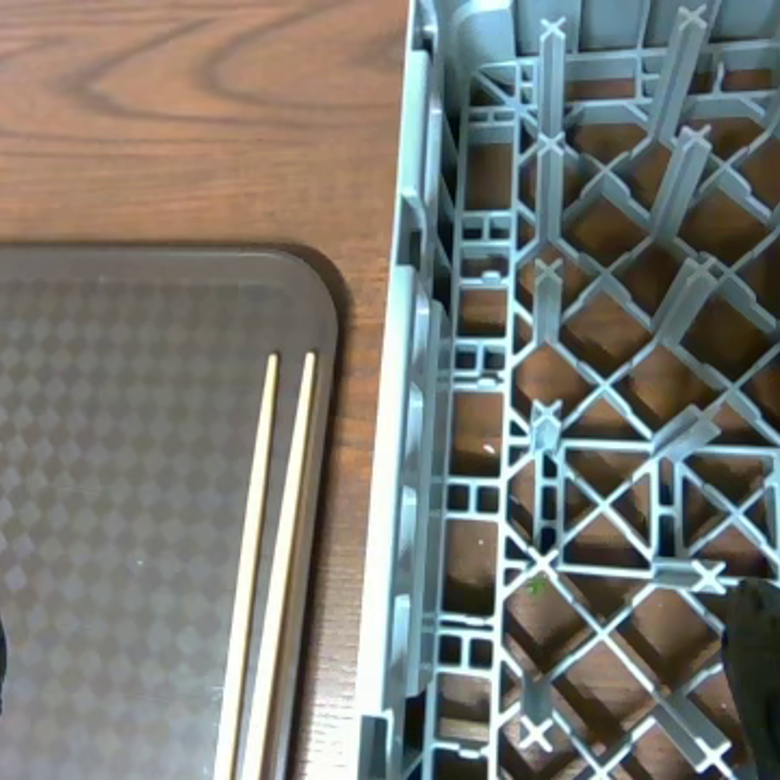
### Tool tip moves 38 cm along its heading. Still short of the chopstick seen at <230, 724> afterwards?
no

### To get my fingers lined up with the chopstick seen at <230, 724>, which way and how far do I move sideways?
left: 68 mm

